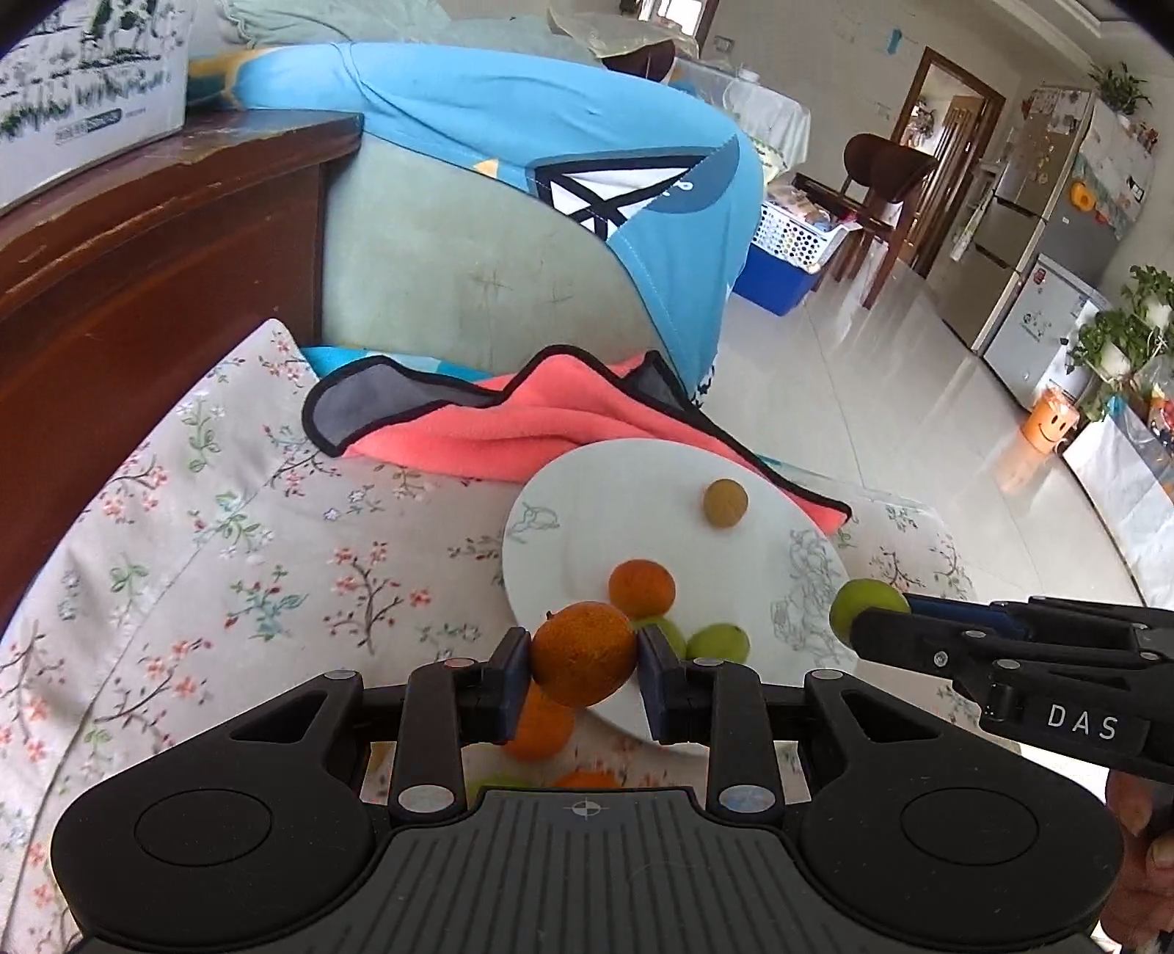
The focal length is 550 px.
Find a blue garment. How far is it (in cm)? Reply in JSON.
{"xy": [573, 183], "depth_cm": 31.3}
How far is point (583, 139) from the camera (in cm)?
29.3
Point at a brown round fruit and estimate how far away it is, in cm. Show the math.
Pixel: (726, 503)
Opposite edges: (725, 479), (725, 528)
Span in pixels = 528 - 479 = 49 px
True span: about 2.9 cm
Distance = focal length * true span / span in pixels = 550 * 2.9 / 49 = 32.6 cm
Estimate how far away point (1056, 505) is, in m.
1.454
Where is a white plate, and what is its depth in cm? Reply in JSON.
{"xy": [756, 535], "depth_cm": 32.8}
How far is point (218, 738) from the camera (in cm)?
6.3
